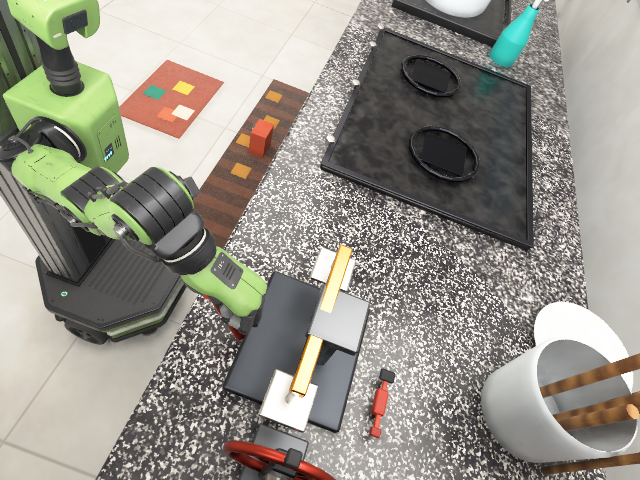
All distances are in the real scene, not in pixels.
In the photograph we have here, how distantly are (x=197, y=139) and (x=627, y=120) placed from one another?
2.34 m

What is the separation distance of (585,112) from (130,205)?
299.8cm

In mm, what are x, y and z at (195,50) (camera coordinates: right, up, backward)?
(-848, 1290, -2806)

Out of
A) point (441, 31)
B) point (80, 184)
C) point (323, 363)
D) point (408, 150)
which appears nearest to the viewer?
point (80, 184)

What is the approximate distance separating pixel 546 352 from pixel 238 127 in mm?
2108

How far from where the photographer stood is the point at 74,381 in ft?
5.13

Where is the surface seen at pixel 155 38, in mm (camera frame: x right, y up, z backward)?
(-1110, 1359, -2780)

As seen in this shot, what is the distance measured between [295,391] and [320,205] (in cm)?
57.2

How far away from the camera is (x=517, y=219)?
1206 millimetres

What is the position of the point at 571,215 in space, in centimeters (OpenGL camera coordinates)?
(79.3, 7.7, -129.9)

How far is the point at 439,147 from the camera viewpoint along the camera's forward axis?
1292 millimetres

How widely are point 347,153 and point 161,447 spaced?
856 millimetres

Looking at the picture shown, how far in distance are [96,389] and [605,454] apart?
5.258ft

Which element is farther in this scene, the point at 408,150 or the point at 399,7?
the point at 399,7

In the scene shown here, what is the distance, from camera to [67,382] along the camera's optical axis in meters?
1.56

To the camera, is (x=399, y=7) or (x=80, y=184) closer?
(x=80, y=184)

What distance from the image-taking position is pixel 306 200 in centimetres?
109.0

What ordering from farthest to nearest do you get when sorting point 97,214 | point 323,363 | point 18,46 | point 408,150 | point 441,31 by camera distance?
1. point 441,31
2. point 408,150
3. point 18,46
4. point 323,363
5. point 97,214

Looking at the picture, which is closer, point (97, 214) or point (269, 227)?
point (97, 214)

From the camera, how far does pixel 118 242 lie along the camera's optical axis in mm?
1641

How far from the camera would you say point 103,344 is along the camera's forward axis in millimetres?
1657

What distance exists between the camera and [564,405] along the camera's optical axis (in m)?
0.90

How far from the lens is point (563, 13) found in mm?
3619
